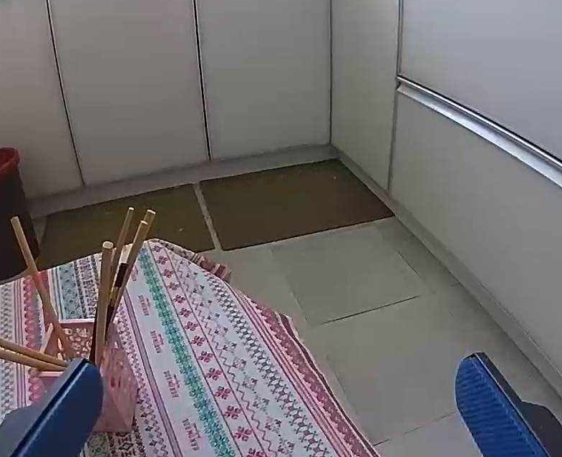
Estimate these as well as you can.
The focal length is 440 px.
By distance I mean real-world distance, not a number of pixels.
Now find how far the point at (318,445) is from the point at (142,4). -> roughly 1137 millimetres
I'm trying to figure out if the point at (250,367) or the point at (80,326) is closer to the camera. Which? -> the point at (80,326)
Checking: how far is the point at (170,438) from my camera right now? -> roughly 408 millimetres
